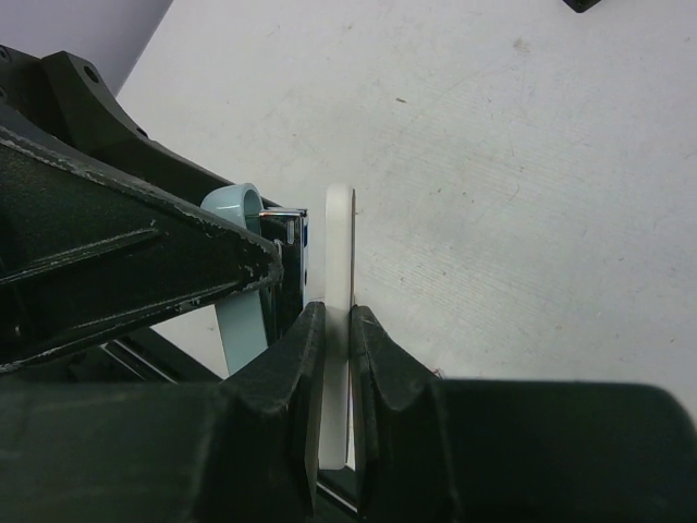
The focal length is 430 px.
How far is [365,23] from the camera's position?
49.4 centimetres

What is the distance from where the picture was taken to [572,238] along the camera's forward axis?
37.1cm

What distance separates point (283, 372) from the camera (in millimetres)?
85

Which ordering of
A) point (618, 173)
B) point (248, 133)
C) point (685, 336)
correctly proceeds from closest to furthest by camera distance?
point (685, 336) < point (618, 173) < point (248, 133)

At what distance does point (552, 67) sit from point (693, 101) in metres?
0.121

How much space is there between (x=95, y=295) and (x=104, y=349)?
1.403 feet

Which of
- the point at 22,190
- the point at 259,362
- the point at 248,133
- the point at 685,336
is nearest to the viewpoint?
the point at 259,362

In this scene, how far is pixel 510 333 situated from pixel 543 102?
223 mm

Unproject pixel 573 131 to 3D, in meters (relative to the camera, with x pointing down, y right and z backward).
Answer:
(-0.119, 0.210, -0.393)

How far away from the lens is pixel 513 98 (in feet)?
1.371

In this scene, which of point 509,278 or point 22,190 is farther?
point 509,278

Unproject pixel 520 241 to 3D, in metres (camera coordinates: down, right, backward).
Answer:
(-0.017, 0.156, -0.384)

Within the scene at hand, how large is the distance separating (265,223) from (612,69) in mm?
407

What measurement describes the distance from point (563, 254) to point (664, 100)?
165 millimetres

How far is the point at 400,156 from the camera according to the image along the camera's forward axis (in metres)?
0.440

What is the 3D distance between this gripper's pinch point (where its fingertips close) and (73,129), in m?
0.133

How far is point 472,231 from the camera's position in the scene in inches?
15.71

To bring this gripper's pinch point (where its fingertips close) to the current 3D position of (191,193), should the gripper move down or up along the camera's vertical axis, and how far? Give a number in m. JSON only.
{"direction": "up", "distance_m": 0.047}

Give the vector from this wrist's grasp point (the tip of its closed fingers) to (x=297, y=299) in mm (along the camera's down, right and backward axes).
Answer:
(-5, -14, -1)

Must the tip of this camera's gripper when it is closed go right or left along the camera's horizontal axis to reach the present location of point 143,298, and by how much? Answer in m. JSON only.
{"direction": "left", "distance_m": 0.056}

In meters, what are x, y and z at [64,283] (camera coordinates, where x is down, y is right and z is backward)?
(0.007, -0.080, -0.121)

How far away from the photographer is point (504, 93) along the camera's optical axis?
16.61 inches

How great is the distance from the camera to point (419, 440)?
44 millimetres

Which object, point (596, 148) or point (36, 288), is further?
point (596, 148)

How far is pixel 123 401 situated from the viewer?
0.107 feet

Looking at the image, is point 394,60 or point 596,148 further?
point 394,60

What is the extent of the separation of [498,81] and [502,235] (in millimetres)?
162
